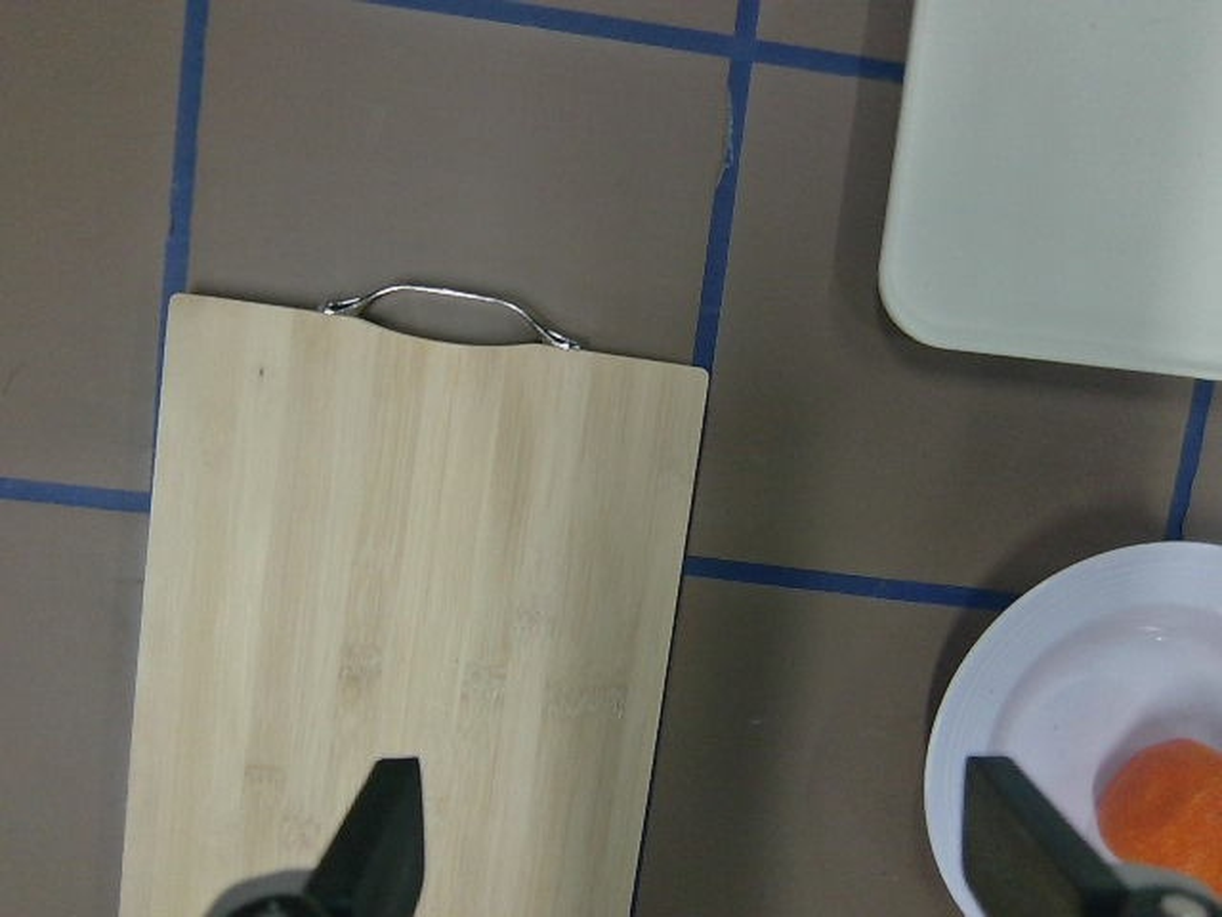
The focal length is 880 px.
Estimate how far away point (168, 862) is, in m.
0.415
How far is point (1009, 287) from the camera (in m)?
0.409
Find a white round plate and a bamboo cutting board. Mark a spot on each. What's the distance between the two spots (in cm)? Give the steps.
White round plate: pixel (1100, 667), depth: about 42.4 cm
Bamboo cutting board: pixel (417, 539), depth: about 40.1 cm
Offset in the image plane: about 33.0 cm
Depth offset = 42.4 - 40.1 = 2.3 cm
Total distance = sqrt(offset in the image plane^2 + depth offset^2) = sqrt(33.0^2 + 2.3^2) = 33.1 cm
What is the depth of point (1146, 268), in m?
0.412
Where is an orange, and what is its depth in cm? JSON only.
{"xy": [1159, 807], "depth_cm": 40.7}
